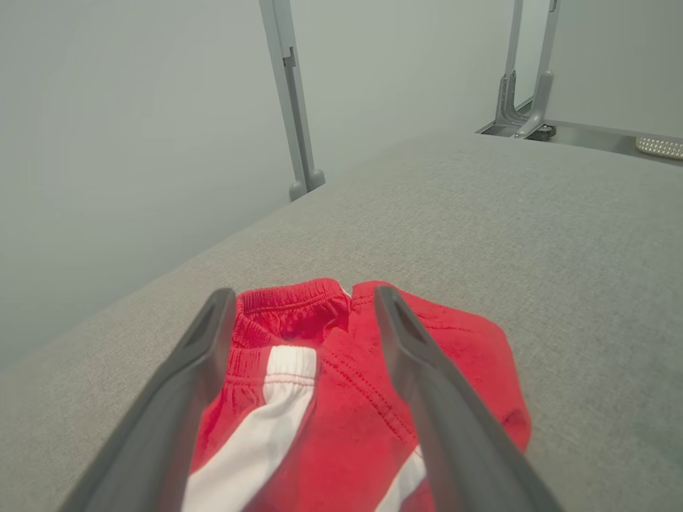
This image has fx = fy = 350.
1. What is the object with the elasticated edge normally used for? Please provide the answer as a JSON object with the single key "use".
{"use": "being worn as clothing"}
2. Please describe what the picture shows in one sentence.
A red garment with white stripes lies on a grey surface between two blurred gripper fingers, with pale partition panels standing behind it.
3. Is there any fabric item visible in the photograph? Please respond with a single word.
Yes
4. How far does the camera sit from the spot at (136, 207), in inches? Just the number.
22.4
